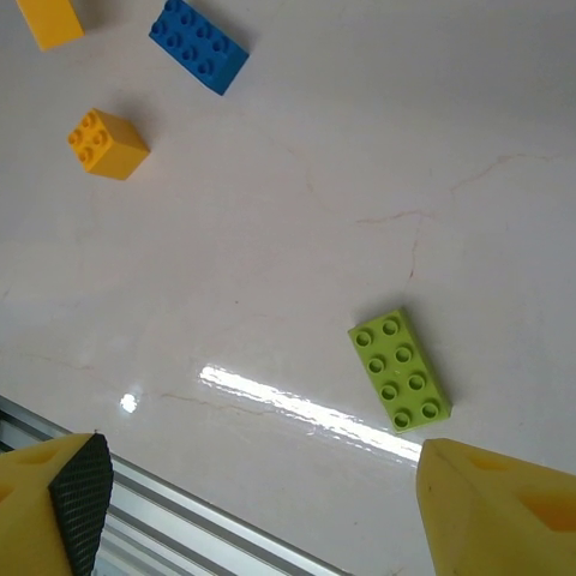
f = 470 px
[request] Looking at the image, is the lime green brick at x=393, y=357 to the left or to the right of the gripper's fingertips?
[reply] Right.
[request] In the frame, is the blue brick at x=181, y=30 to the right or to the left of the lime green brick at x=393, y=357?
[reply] Left.
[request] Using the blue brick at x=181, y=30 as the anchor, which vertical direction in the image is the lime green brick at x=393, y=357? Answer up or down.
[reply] Down.
